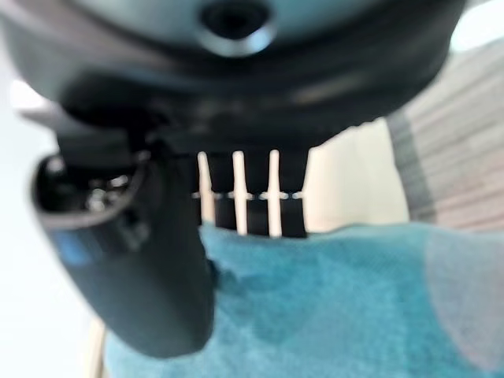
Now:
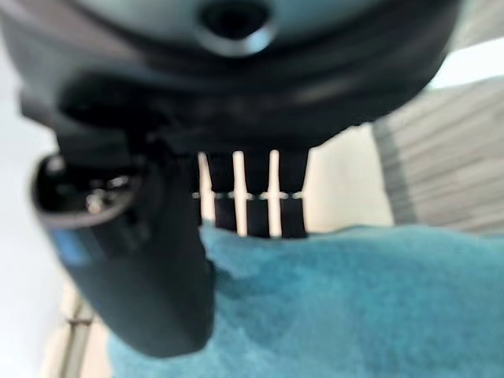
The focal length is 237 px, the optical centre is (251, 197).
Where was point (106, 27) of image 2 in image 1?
on the gripper
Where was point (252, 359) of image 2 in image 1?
moved
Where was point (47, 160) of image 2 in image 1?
on the gripper
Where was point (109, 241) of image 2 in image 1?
on the gripper
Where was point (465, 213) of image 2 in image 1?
[479, 180]
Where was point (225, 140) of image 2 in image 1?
on the gripper
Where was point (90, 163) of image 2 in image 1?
on the gripper
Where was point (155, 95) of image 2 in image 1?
on the gripper
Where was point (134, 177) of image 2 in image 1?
on the gripper
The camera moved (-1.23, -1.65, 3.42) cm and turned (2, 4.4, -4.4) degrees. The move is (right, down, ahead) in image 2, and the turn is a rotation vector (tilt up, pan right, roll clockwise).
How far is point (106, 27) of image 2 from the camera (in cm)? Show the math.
Same point in image 1: it moves with the camera, so can't triangulate
Depth ~ 4.3 cm
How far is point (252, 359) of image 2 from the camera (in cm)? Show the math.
Same point in image 1: it moved, so can't triangulate
Depth ~ 9.9 cm
